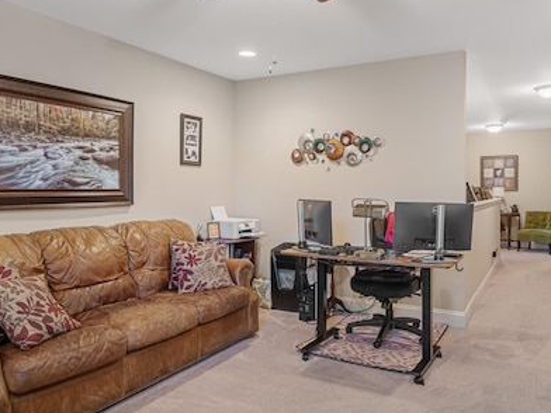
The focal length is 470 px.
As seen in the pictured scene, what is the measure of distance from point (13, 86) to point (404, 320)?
3346mm

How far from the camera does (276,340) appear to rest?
3.88 meters

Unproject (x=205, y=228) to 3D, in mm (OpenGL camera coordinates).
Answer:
(-713, -236, -5011)

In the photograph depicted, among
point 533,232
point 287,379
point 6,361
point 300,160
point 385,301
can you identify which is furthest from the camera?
point 533,232

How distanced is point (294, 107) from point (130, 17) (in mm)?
1929

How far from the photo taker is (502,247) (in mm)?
9453

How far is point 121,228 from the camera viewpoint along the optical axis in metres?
3.90

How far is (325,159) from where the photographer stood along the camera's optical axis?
4866 mm

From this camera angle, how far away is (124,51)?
166 inches

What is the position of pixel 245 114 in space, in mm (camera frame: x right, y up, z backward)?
(-322, 1022, -5423)

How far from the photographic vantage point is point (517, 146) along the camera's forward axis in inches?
371

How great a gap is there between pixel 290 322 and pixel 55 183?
229cm

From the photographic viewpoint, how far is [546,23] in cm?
349

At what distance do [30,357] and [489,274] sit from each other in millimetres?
5652

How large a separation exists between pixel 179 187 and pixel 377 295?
2.28m

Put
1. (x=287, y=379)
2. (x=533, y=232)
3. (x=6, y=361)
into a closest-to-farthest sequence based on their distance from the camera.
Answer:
(x=6, y=361) → (x=287, y=379) → (x=533, y=232)

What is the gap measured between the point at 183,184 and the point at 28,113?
1591 mm

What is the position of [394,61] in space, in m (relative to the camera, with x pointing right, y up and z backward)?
(1.13, 1.37, -4.47)

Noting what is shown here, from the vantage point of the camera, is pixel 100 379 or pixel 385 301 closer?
pixel 100 379

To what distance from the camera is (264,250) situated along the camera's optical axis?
5.33m

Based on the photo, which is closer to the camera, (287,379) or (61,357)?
(61,357)

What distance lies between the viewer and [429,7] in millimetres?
3250

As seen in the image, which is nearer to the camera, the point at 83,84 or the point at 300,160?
the point at 83,84
